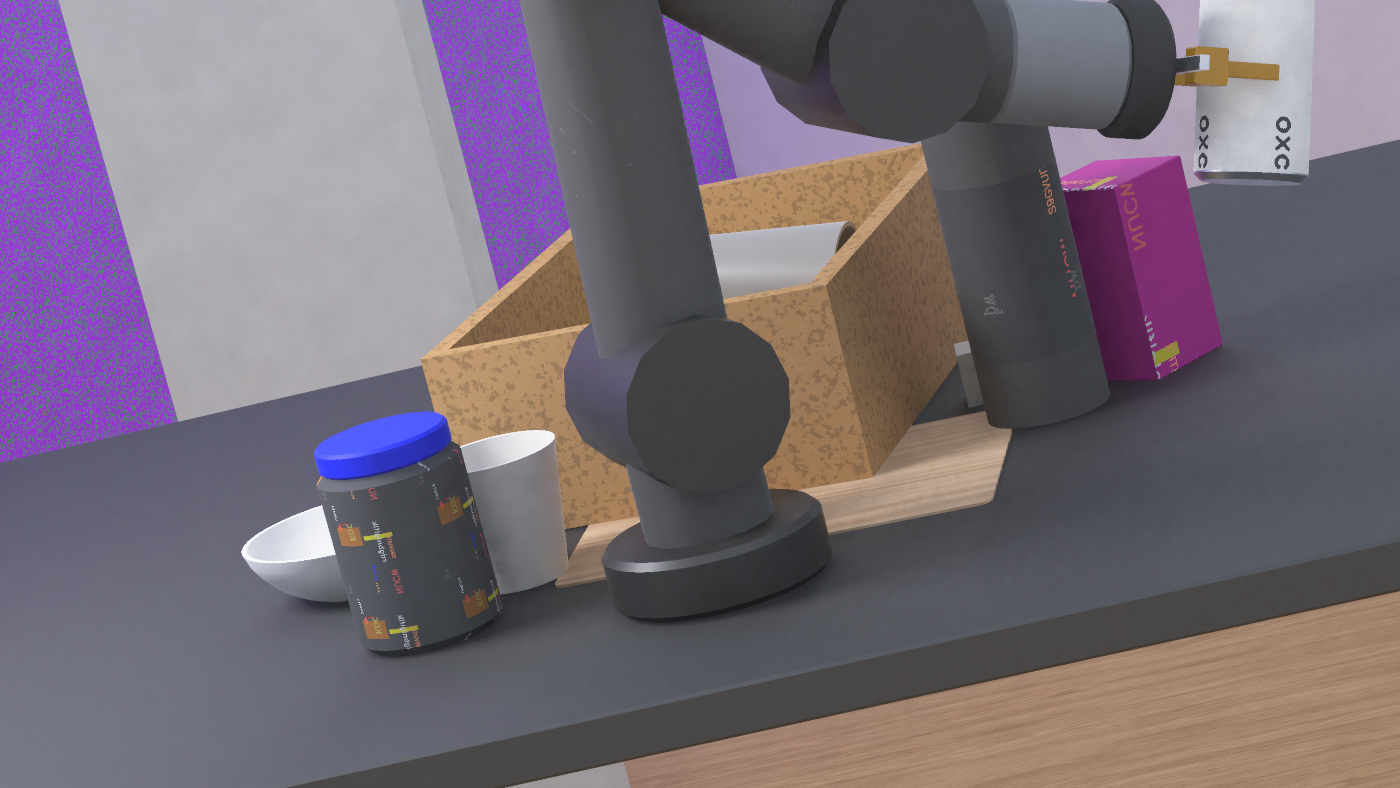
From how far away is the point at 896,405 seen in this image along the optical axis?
2664 millimetres

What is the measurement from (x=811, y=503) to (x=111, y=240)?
304.3cm

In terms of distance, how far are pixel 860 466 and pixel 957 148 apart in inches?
7.75

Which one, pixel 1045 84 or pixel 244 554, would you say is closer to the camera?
pixel 1045 84

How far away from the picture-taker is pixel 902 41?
2393mm

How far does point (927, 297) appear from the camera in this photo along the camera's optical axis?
109.19 inches

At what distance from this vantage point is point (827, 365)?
257.7 centimetres

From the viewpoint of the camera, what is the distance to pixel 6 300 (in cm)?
523.2

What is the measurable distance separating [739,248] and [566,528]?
22.6 centimetres

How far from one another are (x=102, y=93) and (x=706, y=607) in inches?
78.57

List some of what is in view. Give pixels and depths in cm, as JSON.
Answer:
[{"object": "box", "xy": [1141, 265], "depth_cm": 264.0}]

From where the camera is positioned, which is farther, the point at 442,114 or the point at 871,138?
the point at 871,138

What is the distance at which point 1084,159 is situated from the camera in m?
5.846

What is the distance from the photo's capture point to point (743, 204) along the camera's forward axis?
116.23 inches

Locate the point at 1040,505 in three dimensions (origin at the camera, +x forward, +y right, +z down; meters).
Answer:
(2.448, 0.191, 0.063)

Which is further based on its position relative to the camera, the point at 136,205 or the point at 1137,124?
the point at 136,205

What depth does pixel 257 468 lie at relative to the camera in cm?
302.8

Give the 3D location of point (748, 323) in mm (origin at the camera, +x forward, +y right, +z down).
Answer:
(2582, 29, -42)
